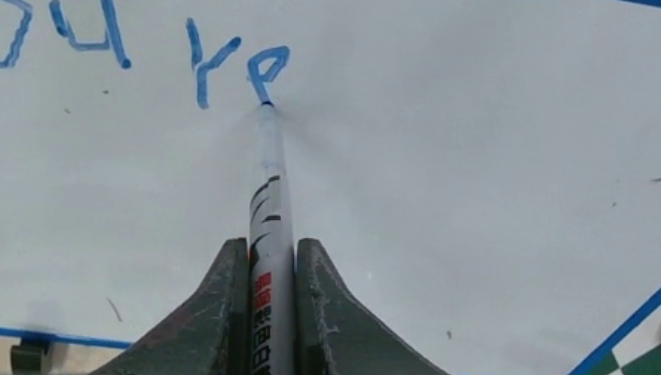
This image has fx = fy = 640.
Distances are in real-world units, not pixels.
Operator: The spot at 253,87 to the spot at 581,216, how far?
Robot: ~116mm
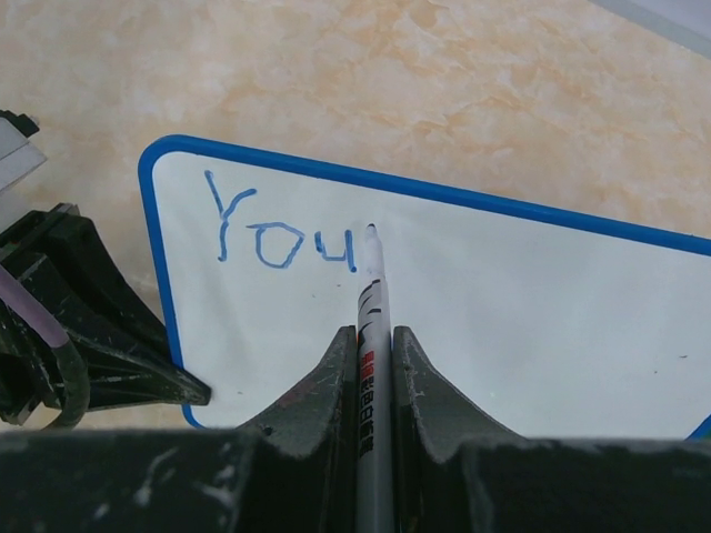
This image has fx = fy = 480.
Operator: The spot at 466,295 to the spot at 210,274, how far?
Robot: ~120mm
